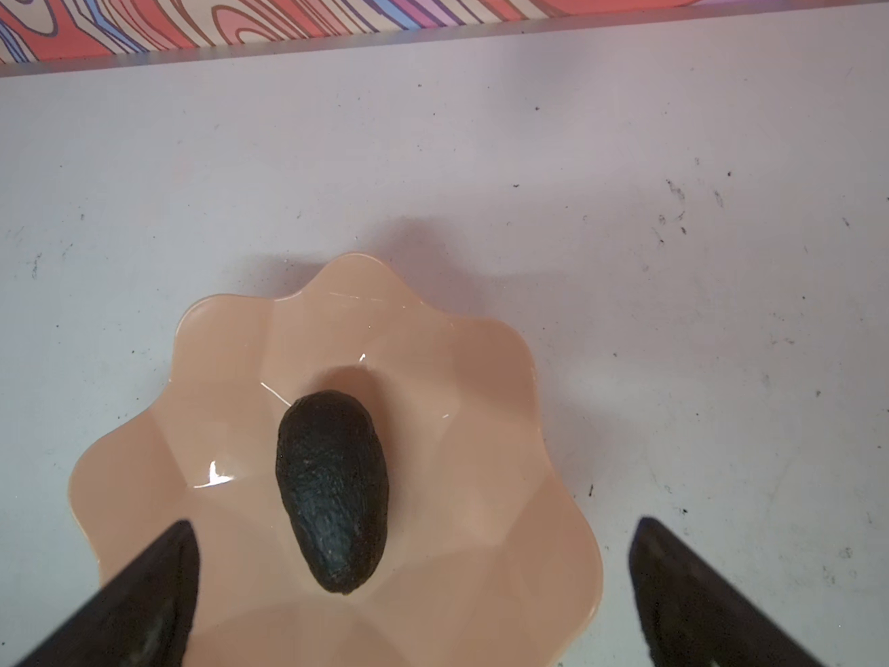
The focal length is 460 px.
Input: Is the dark pebbly avocado near (331, 468) more than 3.2 cm in width?
Output: Yes.
Input: I want to know how far the dark pebbly avocado near (331, 468) is from the camera. In cm, please. Leave out the unit.
Output: 23.1
